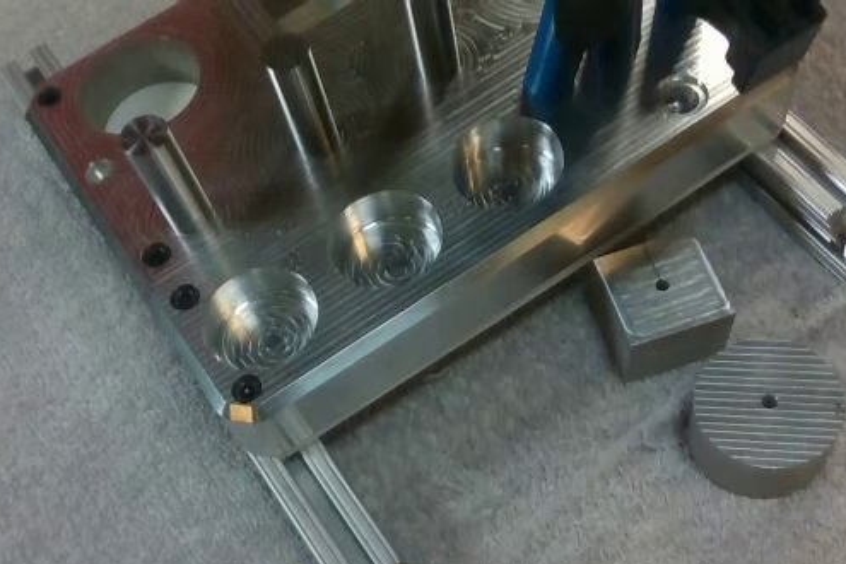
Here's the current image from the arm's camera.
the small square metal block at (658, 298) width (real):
4.4 centimeters.
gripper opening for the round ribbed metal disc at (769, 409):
4.9 centimeters.
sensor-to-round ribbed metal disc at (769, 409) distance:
35.2 centimeters.
